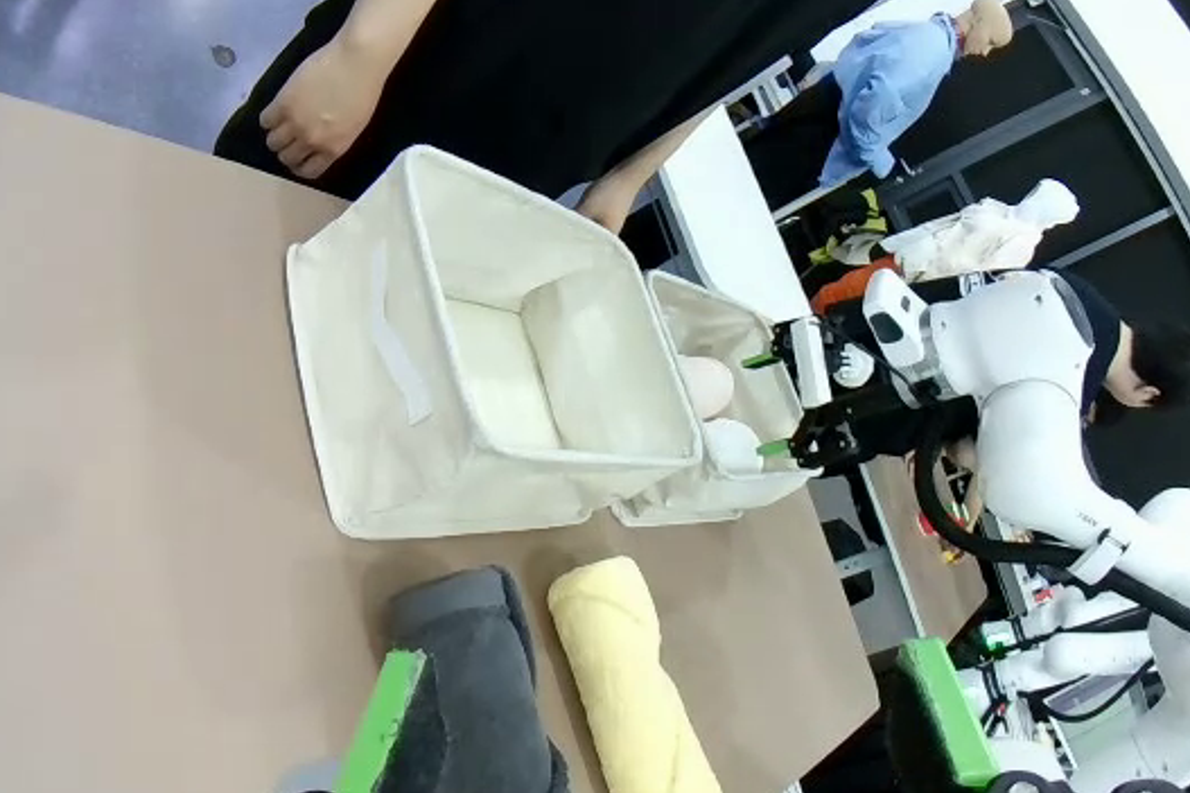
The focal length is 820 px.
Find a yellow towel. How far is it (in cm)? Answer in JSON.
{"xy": [665, 789], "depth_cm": 56.3}
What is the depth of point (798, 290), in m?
1.773
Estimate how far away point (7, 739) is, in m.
0.260
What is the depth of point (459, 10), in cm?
62.5
